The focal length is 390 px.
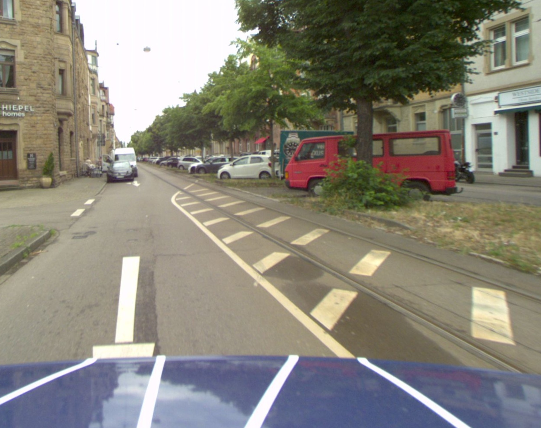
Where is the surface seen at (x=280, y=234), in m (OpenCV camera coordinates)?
(0.07, 0.40, 8.49)

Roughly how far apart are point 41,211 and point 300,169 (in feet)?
28.3

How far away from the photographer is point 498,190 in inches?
707

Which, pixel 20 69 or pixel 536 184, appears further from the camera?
pixel 536 184

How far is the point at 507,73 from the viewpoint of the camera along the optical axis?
2183cm

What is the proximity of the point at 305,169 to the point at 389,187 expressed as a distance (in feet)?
9.81

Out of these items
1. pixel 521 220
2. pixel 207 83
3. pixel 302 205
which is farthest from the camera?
pixel 207 83

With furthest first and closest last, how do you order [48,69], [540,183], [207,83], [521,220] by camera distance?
[207,83] > [540,183] > [48,69] > [521,220]

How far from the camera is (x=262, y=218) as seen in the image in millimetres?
10512

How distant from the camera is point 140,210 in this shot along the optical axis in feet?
38.8

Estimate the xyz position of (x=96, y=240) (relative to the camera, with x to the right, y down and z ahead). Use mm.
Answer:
(-3672, 599, 7764)

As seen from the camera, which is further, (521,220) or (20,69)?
(20,69)

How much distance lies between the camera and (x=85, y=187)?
20399mm

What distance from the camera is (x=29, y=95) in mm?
16935

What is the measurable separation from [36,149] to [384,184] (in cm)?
1636

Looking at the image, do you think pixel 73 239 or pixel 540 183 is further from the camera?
pixel 540 183

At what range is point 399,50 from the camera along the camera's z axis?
9921mm

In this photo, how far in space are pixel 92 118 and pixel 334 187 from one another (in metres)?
38.9

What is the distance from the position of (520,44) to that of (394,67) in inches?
619

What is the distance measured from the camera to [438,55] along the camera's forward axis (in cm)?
1013

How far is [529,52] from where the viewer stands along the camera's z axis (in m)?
21.4

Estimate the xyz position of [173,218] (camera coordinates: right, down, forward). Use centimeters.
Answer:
(-267, 14, 1044)

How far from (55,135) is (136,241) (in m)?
14.7
